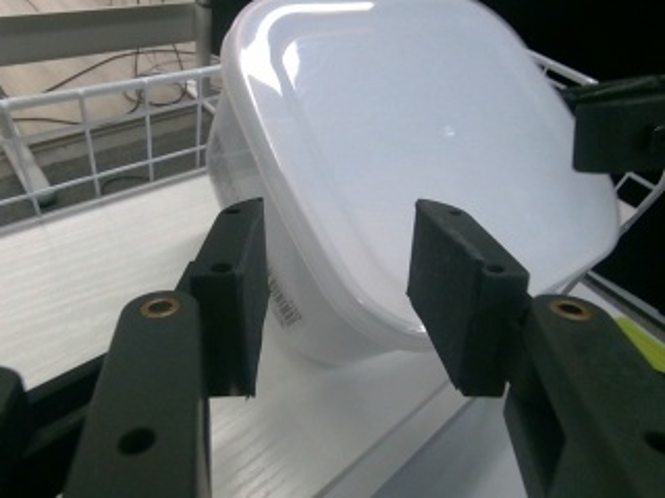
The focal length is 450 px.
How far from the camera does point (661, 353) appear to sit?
485 mm

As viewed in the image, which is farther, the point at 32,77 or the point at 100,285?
the point at 32,77

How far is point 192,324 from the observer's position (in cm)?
7.2

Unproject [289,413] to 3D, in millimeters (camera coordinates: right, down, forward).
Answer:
(-32, 124, 337)

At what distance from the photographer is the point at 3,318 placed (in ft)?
1.174

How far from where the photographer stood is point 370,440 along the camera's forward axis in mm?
336

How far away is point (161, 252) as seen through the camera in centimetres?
44.4

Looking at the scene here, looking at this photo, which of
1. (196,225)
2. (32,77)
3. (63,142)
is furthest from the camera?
(32,77)

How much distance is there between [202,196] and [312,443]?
0.309 m

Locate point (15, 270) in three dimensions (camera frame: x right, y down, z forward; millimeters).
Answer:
(-288, 20, 393)

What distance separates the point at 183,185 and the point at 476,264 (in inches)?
19.24

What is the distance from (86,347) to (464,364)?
35.2 cm

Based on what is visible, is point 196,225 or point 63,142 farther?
point 63,142

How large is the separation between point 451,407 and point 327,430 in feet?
0.350

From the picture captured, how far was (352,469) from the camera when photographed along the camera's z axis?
318 mm

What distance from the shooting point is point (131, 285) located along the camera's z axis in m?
0.409

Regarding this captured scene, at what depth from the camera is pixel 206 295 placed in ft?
0.272
